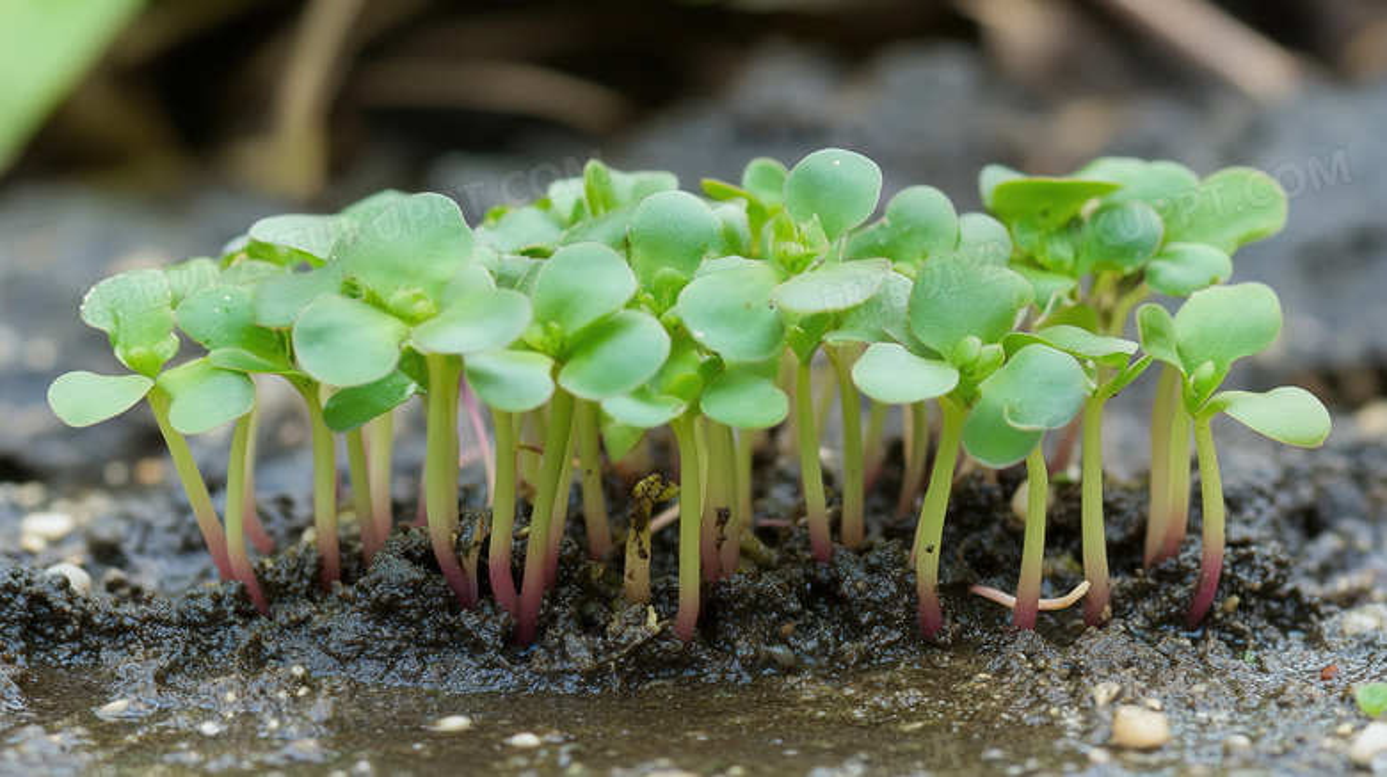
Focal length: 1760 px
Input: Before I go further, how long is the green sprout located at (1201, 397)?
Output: Physically, the green sprout located at (1201, 397) is about 41 mm in length.
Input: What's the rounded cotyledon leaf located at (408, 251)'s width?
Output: The width of the rounded cotyledon leaf located at (408, 251) is 14 mm.
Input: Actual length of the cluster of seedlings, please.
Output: The true length of the cluster of seedlings, not its pixel size, is 148 mm.
